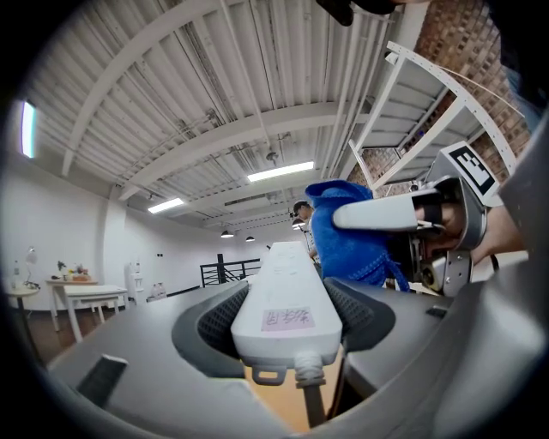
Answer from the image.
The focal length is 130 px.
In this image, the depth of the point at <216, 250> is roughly 4.59 m.
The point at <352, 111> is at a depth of 1.33 m.
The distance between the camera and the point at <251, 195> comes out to 3.16 m.
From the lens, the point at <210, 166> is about 2.27 m away.
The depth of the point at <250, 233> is 4.70 m.
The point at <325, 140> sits 2.16 m from the camera.
